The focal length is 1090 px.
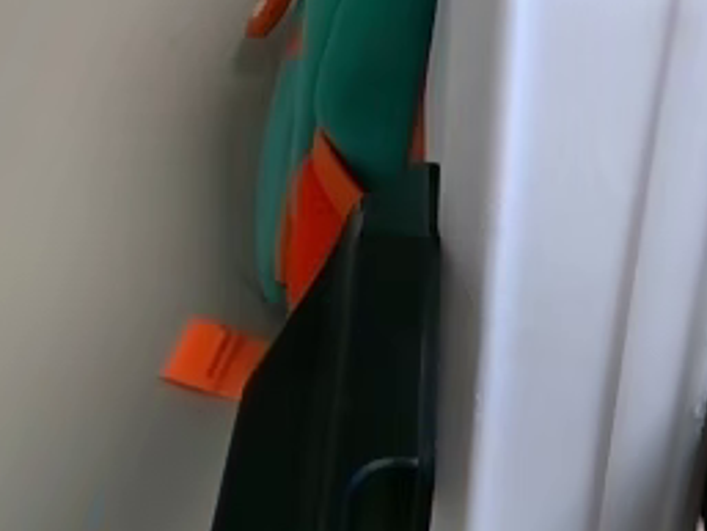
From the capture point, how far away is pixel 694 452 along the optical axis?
0.345ft

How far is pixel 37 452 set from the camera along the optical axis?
377mm

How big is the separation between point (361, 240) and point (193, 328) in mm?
304

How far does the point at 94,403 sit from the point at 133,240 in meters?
0.070

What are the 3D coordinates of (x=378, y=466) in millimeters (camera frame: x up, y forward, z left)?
(-15, 82, -2)

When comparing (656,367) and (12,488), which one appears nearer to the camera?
(656,367)

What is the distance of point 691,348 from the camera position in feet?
0.327

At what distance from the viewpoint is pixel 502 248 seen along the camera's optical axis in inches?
3.79

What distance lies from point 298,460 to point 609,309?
0.107ft

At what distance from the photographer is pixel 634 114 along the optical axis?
9.0cm

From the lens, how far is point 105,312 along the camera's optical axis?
0.409 m

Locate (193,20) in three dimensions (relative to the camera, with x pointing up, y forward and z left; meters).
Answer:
(0.115, 0.508, 0.074)

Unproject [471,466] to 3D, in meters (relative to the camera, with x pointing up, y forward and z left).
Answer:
(-0.019, 0.108, -0.012)

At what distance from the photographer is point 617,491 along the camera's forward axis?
108 millimetres

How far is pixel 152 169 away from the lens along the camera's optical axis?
1.481 feet

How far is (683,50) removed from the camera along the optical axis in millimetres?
87

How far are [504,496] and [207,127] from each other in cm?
37.6

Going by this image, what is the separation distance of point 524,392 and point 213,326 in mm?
308
